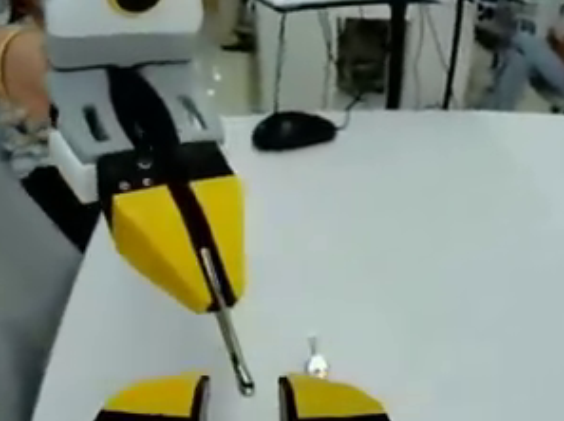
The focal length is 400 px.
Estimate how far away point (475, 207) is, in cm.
38.0
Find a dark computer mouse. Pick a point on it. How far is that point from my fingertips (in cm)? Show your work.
Where the fingertips would meet: at (243, 383), depth ≈ 12.5 cm
Dark computer mouse: at (280, 131), depth ≈ 49.1 cm
Ahead = object depth - fingertip depth = 49.1 - 12.5 = 36.6 cm
Right of the fingertips ≈ 5.6 cm
Down from the fingertips ≈ -14.6 cm
Distance = √(ahead² + right² + down²) = √(36.6² + 5.6² + (-14.6)²) = 39.8 cm
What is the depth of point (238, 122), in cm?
57.4
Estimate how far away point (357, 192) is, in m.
0.419
